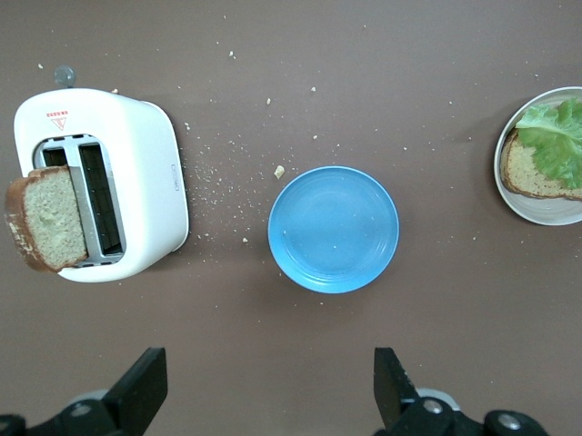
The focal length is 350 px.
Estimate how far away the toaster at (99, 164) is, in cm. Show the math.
Physical size ≈ 21.4 cm
Edge pixels: (85, 89), (122, 278)
Size in pixels = sqrt((122 - 85)^2 + (278 - 89)^2) = 193 px
Distance = focal length * physical size / size in pixels = 350 * 21.4 / 193 = 38.8 cm
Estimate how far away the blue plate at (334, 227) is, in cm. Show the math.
Physical size ≈ 19.8 cm
Edge pixels: (268, 229), (398, 229)
Size in pixels = 398 - 268 = 130 px
Distance = focal length * physical size / size in pixels = 350 * 19.8 / 130 = 53.3 cm
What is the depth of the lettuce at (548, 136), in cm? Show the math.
Physical size ≈ 10.1 cm
Edge pixels: (548, 105), (548, 177)
Size in pixels = 177 - 105 = 72 px
Distance = focal length * physical size / size in pixels = 350 * 10.1 / 72 = 49.1 cm
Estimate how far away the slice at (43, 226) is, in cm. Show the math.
Physical size ≈ 10.4 cm
Edge pixels: (32, 171), (53, 271)
Size in pixels = sqrt((53 - 32)^2 + (271 - 171)^2) = 102 px
Distance = focal length * physical size / size in pixels = 350 * 10.4 / 102 = 35.7 cm
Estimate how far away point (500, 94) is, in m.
0.51
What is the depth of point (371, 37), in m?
0.51
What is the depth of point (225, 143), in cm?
53.9
